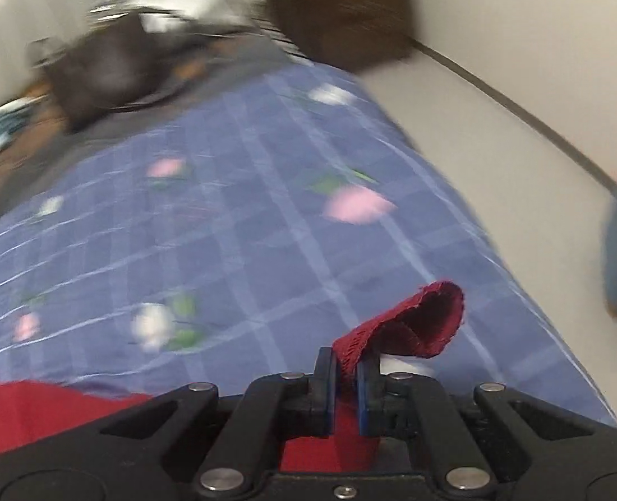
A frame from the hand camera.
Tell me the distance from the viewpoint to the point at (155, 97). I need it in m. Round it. 0.79 m from the camera.
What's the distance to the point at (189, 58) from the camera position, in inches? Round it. 35 in or so.
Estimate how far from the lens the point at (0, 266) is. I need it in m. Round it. Estimated at 0.53 m.
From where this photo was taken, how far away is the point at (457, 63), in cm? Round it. Roughly 147 cm.
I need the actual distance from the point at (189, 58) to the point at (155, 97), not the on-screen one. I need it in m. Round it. Looks like 0.18 m.
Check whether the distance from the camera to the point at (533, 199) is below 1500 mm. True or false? true
